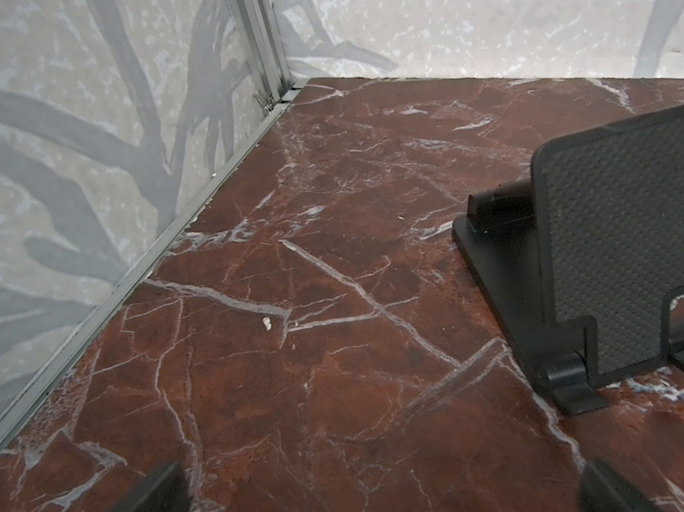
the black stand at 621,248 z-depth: 13.3 cm
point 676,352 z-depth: 14.9 cm
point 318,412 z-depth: 18.5 cm
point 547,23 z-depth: 35.6 cm
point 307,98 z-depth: 40.5 cm
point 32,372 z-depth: 29.8 cm
